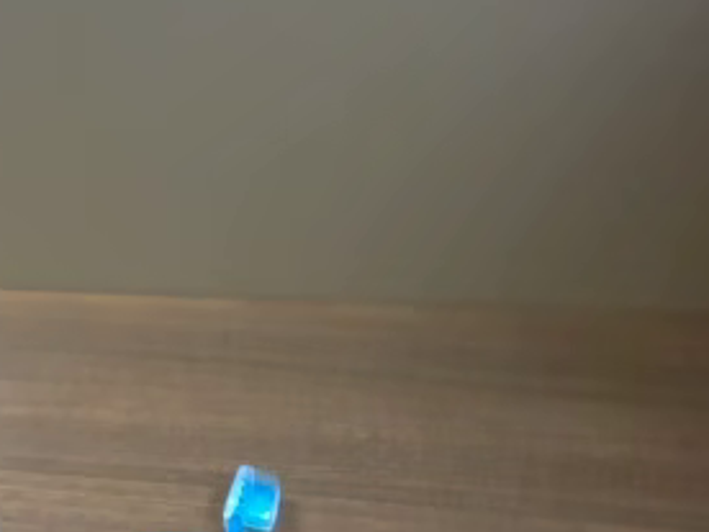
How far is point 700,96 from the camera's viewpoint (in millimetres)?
606

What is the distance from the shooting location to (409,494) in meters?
0.430

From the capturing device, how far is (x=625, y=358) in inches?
23.30

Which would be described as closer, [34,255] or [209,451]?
[209,451]

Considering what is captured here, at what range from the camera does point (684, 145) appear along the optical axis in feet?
2.029

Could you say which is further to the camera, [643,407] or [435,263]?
[435,263]

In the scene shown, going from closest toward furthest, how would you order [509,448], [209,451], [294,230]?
[209,451]
[509,448]
[294,230]

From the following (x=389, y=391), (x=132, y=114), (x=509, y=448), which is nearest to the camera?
(x=509, y=448)

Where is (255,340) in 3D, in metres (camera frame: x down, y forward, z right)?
(0.051, 0.570, -0.068)

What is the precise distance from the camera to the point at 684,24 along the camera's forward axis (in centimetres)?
58.5

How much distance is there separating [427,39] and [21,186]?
29.6cm

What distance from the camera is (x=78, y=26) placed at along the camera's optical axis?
0.535 meters

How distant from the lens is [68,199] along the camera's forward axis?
1.915 feet

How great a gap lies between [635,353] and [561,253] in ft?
0.287

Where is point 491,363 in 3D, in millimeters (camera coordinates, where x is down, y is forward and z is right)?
(64, 570, 85)

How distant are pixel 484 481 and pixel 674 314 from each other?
0.279 metres

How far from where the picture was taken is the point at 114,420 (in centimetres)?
45.9

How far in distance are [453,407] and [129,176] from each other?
270 mm

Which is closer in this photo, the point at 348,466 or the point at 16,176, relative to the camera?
the point at 348,466

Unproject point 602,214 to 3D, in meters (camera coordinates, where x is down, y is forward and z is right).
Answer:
(-0.034, 0.634, 0.165)

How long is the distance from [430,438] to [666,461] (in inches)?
4.78

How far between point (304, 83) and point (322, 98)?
0.016m

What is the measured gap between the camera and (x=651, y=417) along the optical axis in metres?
0.524
